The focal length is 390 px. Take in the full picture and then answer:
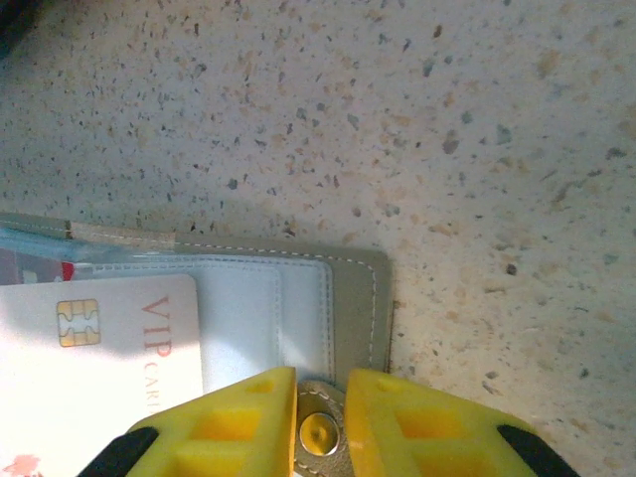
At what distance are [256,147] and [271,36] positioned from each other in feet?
0.094

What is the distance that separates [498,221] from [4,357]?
0.365 feet

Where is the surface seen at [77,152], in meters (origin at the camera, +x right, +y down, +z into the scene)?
(-0.103, -0.038, 0.163)

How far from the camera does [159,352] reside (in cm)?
9.9

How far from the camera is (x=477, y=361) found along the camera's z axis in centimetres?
8.0

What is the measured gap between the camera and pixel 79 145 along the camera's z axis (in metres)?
0.161

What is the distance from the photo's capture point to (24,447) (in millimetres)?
92

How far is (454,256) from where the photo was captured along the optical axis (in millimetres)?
80

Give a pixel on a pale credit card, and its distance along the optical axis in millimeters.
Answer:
[99, 369], 93 millimeters

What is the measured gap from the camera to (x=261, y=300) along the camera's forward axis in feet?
0.322

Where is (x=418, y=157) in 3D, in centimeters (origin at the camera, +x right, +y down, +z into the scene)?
(2.1, -1.8, 8.2)

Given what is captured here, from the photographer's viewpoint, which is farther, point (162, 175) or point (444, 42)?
point (162, 175)

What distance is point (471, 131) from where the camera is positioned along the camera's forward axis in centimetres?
7.6

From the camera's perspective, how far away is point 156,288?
98 mm

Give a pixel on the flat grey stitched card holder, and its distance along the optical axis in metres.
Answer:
(353, 288), 0.091 metres

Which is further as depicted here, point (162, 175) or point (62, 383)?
point (162, 175)

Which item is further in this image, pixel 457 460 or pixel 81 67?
pixel 81 67

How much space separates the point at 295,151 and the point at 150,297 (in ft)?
0.171
